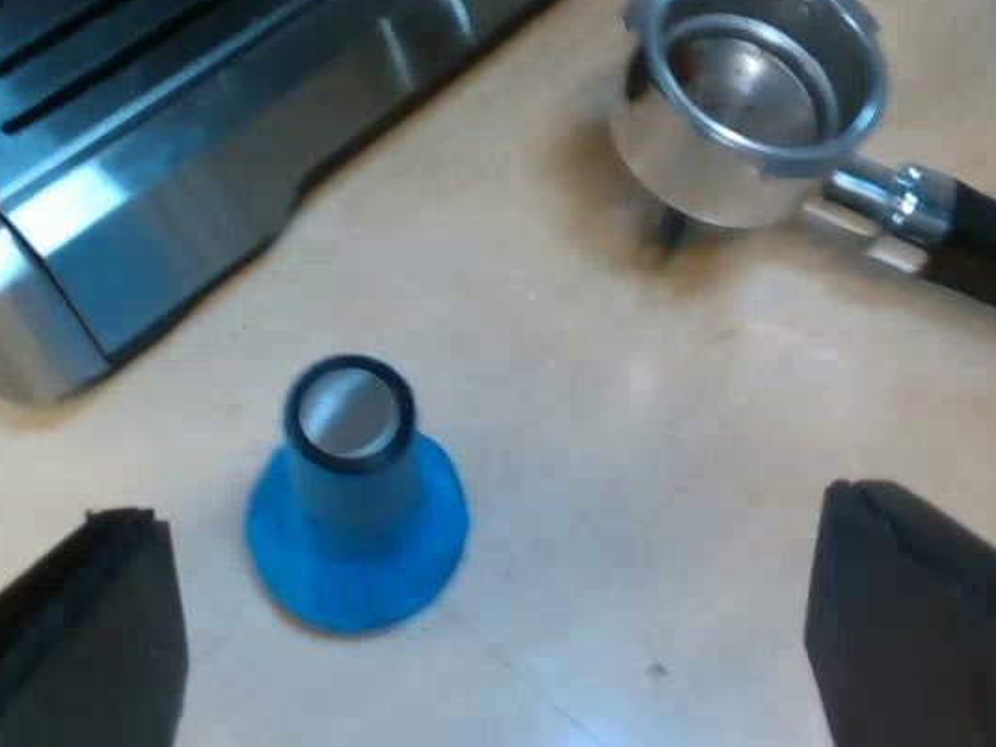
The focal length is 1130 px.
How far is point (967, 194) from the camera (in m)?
0.28
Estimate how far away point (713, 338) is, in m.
0.30
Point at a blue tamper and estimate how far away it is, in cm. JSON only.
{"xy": [358, 509], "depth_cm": 21.4}
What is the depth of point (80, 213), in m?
0.24
